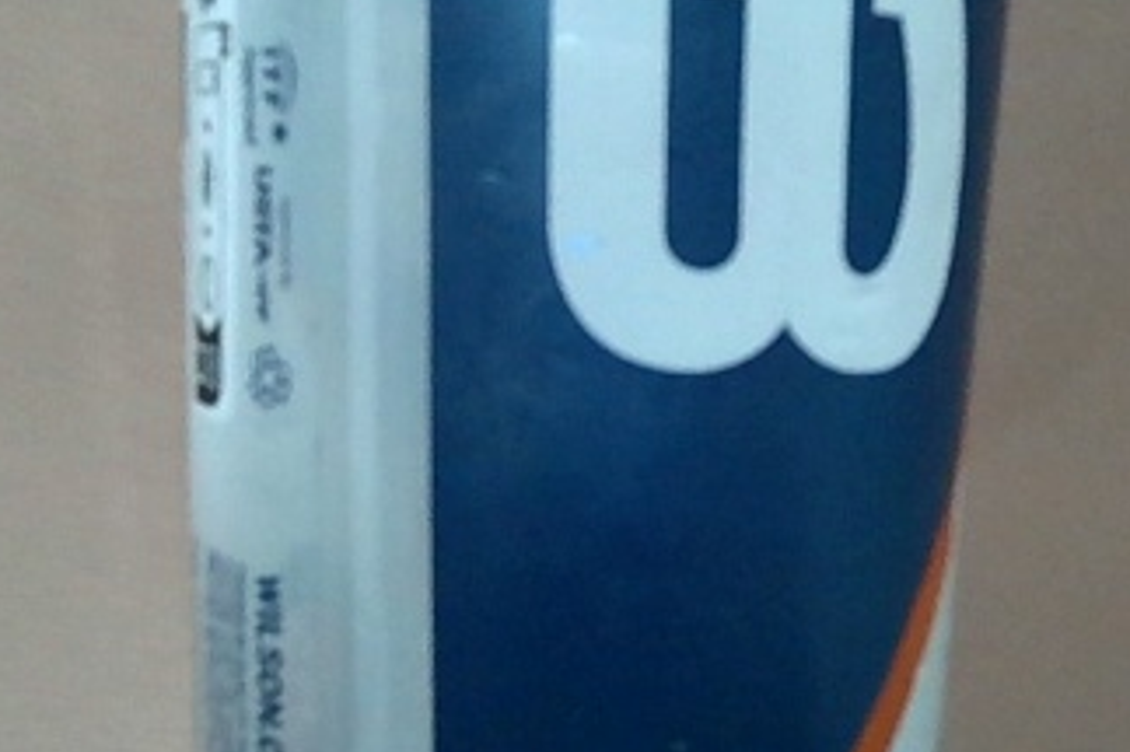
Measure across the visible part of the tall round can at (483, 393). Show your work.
Real size ≈ 5.6 cm
Endpoints: (194, 393), (963, 393)
Size in pixels = 963 - 194 = 769 px
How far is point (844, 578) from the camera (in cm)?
9.4
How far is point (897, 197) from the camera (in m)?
0.091
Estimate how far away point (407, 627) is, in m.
0.090
